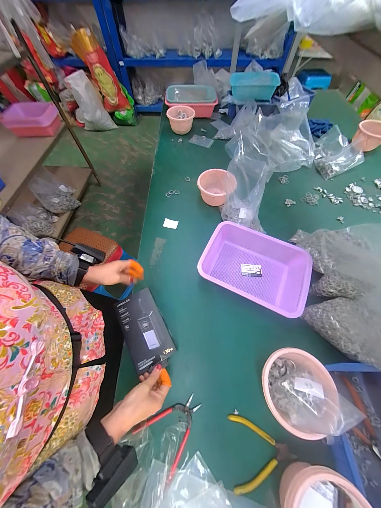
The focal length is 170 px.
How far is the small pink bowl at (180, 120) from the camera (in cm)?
90.2
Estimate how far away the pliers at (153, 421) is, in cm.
38.8
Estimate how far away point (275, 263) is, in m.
0.490
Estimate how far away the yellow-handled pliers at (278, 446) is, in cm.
37.1
